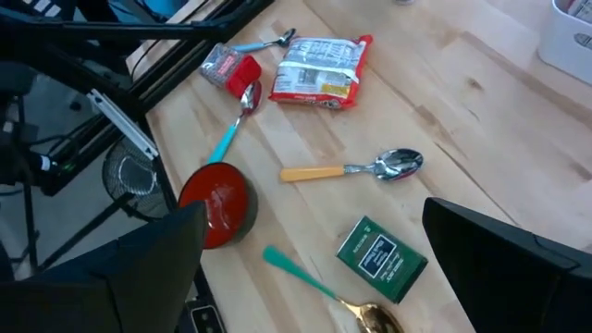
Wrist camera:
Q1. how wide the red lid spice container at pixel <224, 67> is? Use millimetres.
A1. 63 millimetres

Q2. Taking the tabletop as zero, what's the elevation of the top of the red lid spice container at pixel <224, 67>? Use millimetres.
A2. 48 millimetres

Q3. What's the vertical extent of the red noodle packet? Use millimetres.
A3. 42 millimetres

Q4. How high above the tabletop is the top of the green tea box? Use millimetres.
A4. 32 millimetres

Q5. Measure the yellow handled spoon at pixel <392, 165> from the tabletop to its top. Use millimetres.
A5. 21 millimetres

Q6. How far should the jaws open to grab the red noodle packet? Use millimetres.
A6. 120 millimetres

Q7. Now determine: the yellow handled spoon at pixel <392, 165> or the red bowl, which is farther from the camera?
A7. the red bowl

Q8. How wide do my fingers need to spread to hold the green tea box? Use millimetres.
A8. 55 millimetres

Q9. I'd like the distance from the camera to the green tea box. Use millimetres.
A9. 323 millimetres

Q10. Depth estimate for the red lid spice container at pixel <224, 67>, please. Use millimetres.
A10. 484 millimetres

